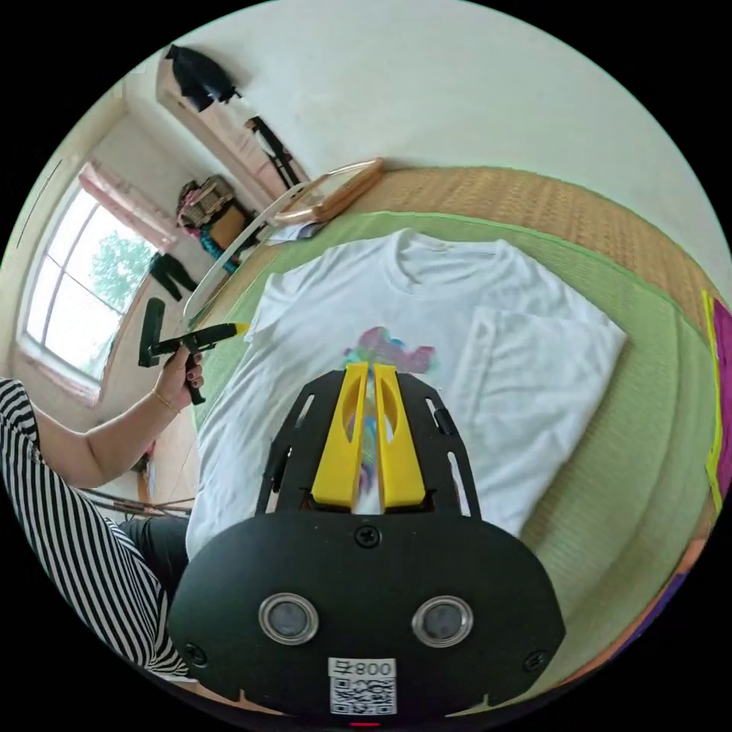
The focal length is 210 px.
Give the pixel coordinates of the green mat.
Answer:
[648, 427]

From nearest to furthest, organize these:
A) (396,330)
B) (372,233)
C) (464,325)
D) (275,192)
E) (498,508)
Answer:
(498,508), (464,325), (396,330), (372,233), (275,192)

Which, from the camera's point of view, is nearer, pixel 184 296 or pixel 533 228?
pixel 533 228

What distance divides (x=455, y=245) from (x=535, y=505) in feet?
1.223

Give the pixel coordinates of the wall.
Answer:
(473, 84)

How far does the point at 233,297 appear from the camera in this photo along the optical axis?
643 millimetres

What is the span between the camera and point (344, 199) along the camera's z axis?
0.514m

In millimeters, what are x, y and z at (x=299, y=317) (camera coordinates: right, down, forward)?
(-137, -108, 402)

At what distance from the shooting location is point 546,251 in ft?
0.756

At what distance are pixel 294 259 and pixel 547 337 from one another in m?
0.602

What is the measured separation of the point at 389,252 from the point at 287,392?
11.84 inches

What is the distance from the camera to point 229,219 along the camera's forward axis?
5.123ft

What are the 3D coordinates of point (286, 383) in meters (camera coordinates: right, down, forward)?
(-0.138, 0.019, 0.344)

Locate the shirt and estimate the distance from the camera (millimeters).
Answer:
[412, 335], 278 millimeters

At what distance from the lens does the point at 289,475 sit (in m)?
0.063

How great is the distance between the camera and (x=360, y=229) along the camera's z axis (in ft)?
1.474

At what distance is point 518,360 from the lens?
0.206m

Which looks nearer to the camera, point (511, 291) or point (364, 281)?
point (511, 291)

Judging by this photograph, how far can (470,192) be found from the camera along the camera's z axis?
34.9 cm

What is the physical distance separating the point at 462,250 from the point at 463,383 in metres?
0.223
